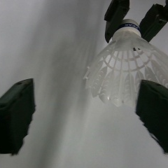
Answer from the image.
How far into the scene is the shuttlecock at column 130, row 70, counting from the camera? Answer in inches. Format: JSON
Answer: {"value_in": 5.2}
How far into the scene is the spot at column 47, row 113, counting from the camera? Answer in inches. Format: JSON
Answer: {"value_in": 7.8}
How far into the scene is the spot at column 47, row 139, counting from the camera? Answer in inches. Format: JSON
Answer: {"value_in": 7.6}
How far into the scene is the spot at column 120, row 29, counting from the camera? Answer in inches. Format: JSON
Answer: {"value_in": 5.4}
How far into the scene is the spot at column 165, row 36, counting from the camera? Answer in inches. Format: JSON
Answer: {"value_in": 9.7}
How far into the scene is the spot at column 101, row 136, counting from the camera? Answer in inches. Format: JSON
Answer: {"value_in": 8.1}
